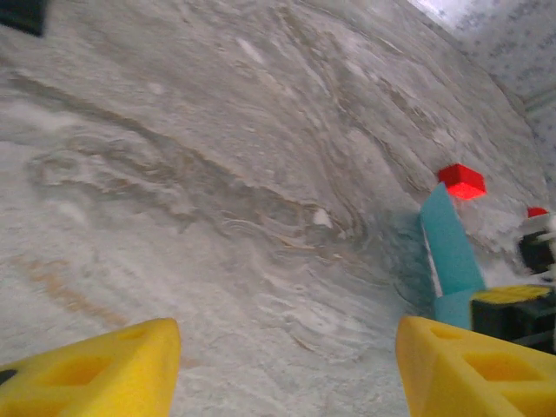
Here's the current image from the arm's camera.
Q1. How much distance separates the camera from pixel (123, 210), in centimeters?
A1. around 22.6cm

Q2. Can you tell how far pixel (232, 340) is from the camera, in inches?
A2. around 9.4in

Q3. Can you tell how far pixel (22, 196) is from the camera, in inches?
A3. around 7.8in

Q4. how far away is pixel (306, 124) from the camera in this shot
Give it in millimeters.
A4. around 347mm

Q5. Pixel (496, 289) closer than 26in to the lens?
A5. yes

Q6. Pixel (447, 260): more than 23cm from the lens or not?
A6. yes

